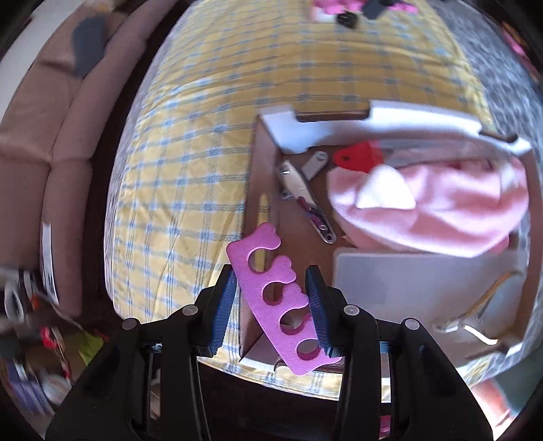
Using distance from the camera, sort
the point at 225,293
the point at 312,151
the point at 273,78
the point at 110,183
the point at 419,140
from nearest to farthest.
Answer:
1. the point at 225,293
2. the point at 419,140
3. the point at 312,151
4. the point at 273,78
5. the point at 110,183

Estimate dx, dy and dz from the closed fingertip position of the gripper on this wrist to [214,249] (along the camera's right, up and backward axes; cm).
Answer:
(-5.4, 0.4, -6.9)

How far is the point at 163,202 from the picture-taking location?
0.232 metres

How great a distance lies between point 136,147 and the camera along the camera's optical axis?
0.267 meters

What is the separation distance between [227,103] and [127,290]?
0.293m

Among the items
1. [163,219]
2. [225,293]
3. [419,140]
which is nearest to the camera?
[225,293]

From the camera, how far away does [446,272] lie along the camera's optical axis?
0.098 m

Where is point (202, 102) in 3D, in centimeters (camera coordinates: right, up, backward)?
(-8.6, 14.8, -22.9)

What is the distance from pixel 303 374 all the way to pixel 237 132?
0.719 ft

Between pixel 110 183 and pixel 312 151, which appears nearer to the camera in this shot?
pixel 312 151

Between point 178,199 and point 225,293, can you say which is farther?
point 178,199

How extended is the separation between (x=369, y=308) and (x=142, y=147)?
13.34 inches

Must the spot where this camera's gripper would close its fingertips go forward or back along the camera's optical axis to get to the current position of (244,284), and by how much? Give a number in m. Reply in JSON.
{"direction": "back", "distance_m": 0.019}

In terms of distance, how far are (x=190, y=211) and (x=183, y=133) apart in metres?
0.105

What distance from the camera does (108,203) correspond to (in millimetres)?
286

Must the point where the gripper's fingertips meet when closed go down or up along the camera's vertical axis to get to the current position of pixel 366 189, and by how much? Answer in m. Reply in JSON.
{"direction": "up", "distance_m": 0.051}

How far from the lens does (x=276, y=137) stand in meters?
0.157

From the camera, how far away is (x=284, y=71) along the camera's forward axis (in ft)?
0.652

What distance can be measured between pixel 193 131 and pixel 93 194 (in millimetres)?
676

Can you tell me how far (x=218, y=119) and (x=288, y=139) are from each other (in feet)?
0.347

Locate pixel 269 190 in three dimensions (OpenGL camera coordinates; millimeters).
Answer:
(0, 22, -162)

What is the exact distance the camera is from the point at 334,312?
7.8cm

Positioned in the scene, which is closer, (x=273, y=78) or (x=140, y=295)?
(x=273, y=78)

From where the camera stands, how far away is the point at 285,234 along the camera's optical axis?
0.590 ft

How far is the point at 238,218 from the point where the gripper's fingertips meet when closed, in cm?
7.7

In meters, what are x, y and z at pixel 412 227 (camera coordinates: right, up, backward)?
(0.089, -0.006, -0.109)

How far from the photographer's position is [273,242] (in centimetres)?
11.5
